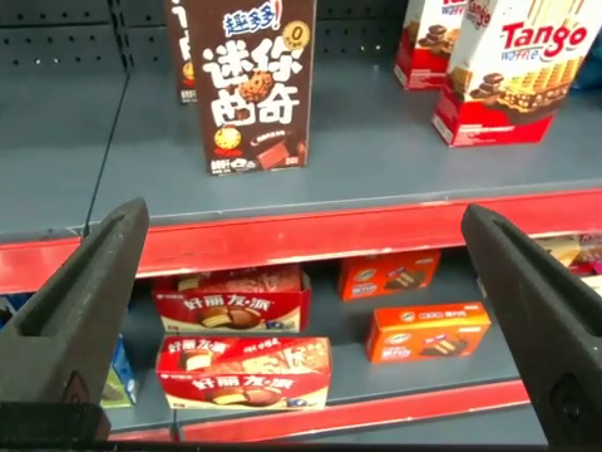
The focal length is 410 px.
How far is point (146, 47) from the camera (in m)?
0.501
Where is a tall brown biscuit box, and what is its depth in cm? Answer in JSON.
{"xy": [251, 35], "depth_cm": 28.8}
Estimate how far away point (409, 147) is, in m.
0.421
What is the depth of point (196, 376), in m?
0.556
